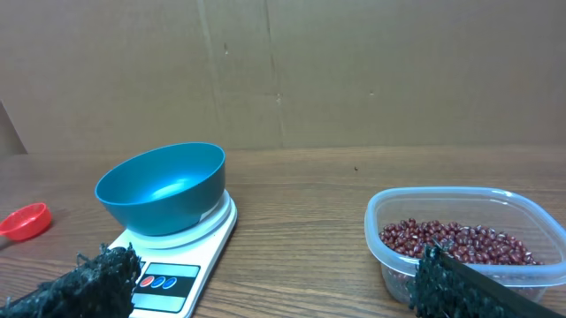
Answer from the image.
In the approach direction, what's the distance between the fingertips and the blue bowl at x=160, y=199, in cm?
19.1 centimeters

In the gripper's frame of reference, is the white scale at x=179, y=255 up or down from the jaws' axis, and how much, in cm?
down: 17.7 centimeters

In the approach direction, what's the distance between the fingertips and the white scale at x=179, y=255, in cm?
18.9 centimeters

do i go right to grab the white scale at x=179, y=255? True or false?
false

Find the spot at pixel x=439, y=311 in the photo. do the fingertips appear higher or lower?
higher

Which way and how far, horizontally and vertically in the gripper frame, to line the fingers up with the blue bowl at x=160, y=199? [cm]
left: 13.1 centimeters, then down: 9.9 centimeters

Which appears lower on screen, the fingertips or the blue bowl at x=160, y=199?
the fingertips

